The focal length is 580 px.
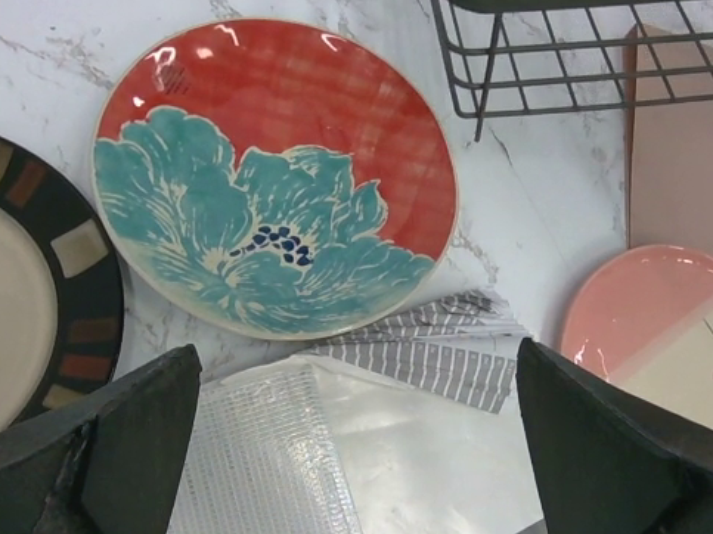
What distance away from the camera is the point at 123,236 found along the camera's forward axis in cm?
30.6

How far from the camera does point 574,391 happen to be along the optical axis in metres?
0.107

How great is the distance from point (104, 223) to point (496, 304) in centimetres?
22.5

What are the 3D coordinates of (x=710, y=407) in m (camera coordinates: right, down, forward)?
(0.238, 0.095, 0.380)

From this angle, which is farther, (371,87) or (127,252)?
(371,87)

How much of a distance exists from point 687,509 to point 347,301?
26.5 centimetres

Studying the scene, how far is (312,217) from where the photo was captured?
0.355 metres

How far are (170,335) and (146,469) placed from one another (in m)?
0.216

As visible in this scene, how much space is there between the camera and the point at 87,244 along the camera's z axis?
304 mm

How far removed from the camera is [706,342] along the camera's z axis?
398 mm

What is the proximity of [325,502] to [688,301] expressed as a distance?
294 millimetres

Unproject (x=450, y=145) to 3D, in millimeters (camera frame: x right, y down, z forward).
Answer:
(68, -87, 416)

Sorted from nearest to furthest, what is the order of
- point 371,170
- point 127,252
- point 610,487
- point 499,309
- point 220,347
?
point 610,487
point 127,252
point 220,347
point 499,309
point 371,170

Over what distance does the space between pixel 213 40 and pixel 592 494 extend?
353mm

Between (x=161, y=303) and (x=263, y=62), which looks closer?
(x=161, y=303)

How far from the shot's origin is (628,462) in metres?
0.085

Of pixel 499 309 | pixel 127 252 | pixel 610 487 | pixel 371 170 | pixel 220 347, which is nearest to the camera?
pixel 610 487

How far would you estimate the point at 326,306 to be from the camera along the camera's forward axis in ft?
1.070

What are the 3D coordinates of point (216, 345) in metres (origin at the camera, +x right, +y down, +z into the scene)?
(-0.079, 0.044, 0.324)

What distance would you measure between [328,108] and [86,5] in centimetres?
17.4

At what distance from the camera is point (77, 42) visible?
1.223 ft

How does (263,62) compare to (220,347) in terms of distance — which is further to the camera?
(263,62)

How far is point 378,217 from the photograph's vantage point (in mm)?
365
